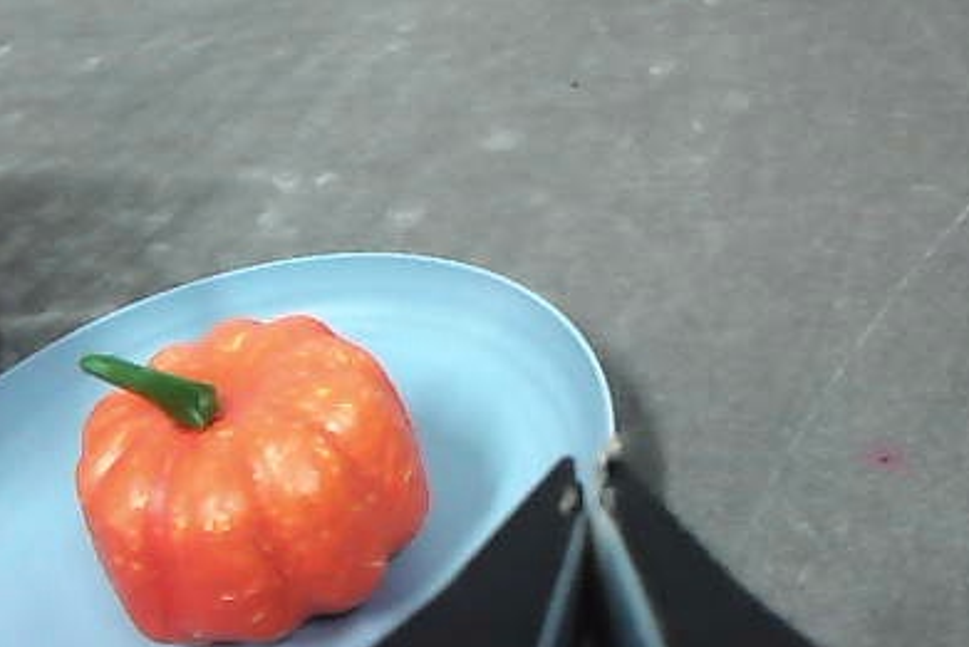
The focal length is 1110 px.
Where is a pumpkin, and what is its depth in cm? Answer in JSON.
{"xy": [251, 477], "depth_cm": 24.4}
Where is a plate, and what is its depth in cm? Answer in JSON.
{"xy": [496, 335], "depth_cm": 34.1}
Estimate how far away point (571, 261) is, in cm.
39.2
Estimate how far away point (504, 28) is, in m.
0.58
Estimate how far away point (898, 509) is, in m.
0.28
